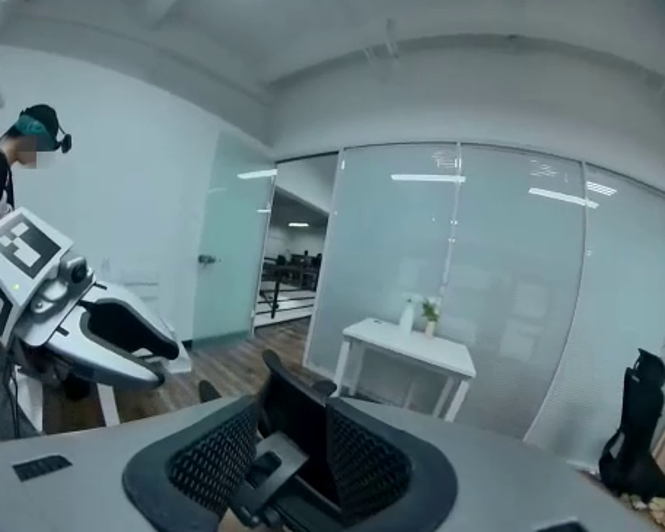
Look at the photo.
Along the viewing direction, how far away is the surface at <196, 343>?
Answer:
1.75 metres
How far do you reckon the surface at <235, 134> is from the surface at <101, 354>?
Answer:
2.36 metres
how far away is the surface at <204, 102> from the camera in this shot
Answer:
1.52 metres
